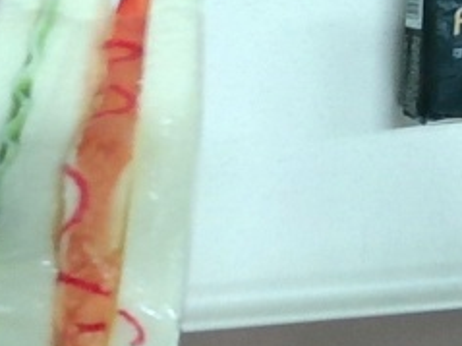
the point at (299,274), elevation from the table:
0.0 cm
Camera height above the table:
32.7 cm
